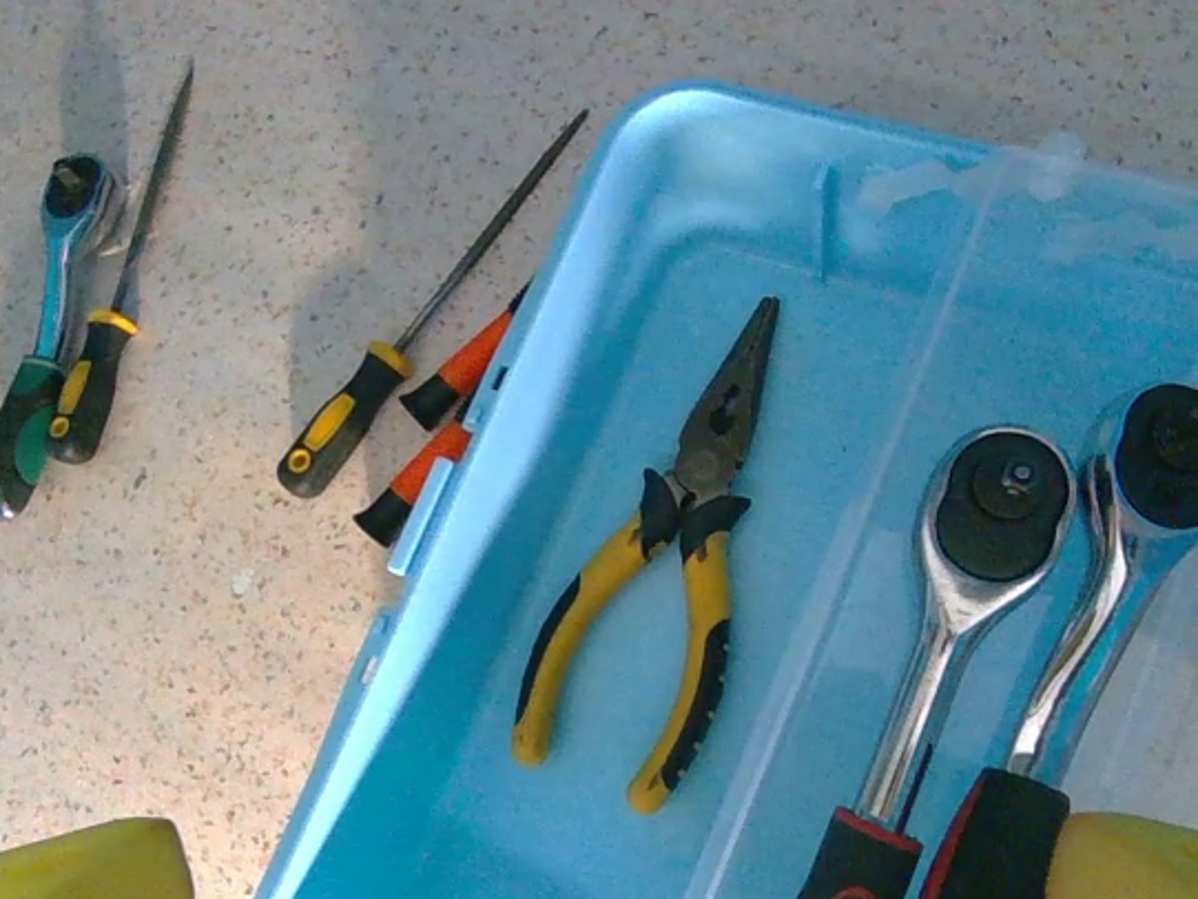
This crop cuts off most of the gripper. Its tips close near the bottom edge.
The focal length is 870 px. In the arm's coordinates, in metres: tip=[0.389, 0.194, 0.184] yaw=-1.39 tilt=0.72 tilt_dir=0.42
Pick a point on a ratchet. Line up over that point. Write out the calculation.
Ratchet: at (995, 510)
Where the gripper would land: (733, 792)
Error right in the image: about 0.060 m
Error up in the image: about 0.057 m
Image right, in the arm's axes = (cos(yaw), sin(yaw)) = (cos(-1.39), sin(-1.39)) = (0.180, -0.984)
Image up, in the arm's axes = (-sin(yaw), cos(yaw)) = (0.984, 0.180)
Move = error right * image right + error up * image up = 0.060 * (0.180, -0.984) + 0.057 * (0.984, 0.180) = (0.067, -0.049) m
New position = tip + move = (0.389, 0.194) + (0.067, -0.049) = (0.456, 0.145) m
Length of the move = sqrt(0.067^2 + (-0.049)^2) = 0.083 m
Lined up before the move (within 0.02 m)? 0.083 >= 0.02, so no
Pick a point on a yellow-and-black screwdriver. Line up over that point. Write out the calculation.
Yellow-and-black screwdriver: at (317, 455)
Where the gripper would land: (733, 792)
Error right in the image: about -0.135 m
Error up in the image: about 0.112 m
Image right, in the arm's axes = (cos(yaw), sin(yaw)) = (cos(-1.39), sin(-1.39)) = (0.180, -0.984)
Image up, in the arm's axes = (-sin(yaw), cos(yaw)) = (0.984, 0.180)
Move = error right * image right + error up * image up = -0.135 * (0.180, -0.984) + 0.112 * (0.984, 0.180) = (0.086, 0.153) m
New position = tip + move = (0.389, 0.194) + (0.086, 0.153) = (0.475, 0.347) m
Length of the move = sqrt(0.086^2 + 0.153^2) = 0.176 m
Lined up before the move (within 0.02 m)? 0.176 >= 0.02, so no
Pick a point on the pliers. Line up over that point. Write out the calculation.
Pliers: at (685, 503)
Where the gripper would land: (733, 792)
Error right in the image: about -0.011 m
Error up in the image: about 0.086 m
Image right, in the arm's axes = (cos(yaw), sin(yaw)) = (cos(-1.39), sin(-1.39)) = (0.180, -0.984)
Image up, in the arm's axes = (-sin(yaw), cos(yaw)) = (0.984, 0.180)
Move = error right * image right + error up * image up = -0.011 * (0.180, -0.984) + 0.086 * (0.984, 0.180) = (0.083, 0.026) m
New position = tip + move = (0.389, 0.194) + (0.083, 0.026) = (0.472, 0.220) m
Length of the move = sqrt(0.083^2 + 0.026^2) = 0.087 m
Lined up before the move (within 0.02 m)? 0.087 >= 0.02, so no
